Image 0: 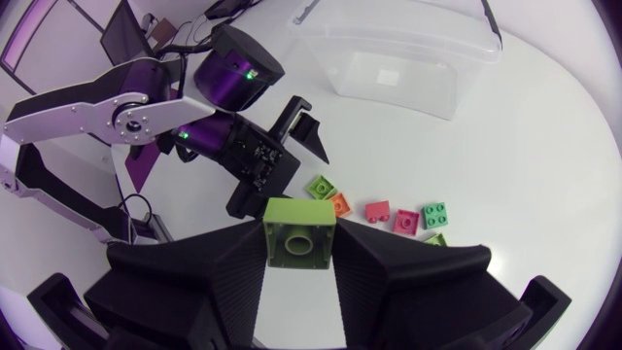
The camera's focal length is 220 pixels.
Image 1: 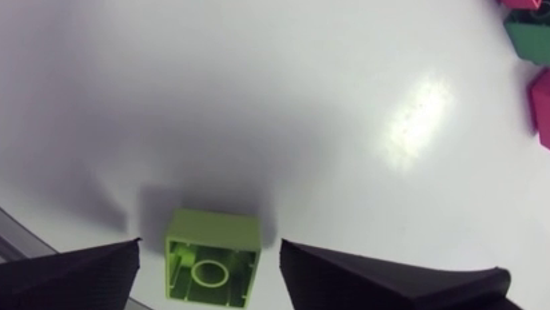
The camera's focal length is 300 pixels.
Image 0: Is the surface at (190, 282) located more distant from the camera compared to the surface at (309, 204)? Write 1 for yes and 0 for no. 0
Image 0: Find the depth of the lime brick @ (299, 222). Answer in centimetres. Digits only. 9
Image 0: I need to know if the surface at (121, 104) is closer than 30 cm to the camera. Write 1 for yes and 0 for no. 1
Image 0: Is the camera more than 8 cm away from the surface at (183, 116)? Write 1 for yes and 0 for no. 1
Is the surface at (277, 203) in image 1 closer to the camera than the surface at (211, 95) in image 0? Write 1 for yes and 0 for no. 1
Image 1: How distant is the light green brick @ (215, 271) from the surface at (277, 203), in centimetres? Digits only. 3
